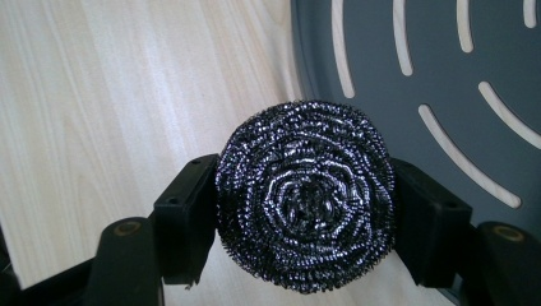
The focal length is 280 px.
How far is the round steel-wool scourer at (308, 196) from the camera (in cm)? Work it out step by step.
Real size ≈ 4.3 cm
Edge pixels: (218, 201), (391, 192)
Size in the image = √((391 - 218)² + (201 - 192)²) = 173 px
Distance = focal length · real size / size in the image = 280 · 4.3 / 173 = 7.0 cm
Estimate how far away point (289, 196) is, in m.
0.067
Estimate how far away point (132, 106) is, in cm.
19.5
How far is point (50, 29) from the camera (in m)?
0.201
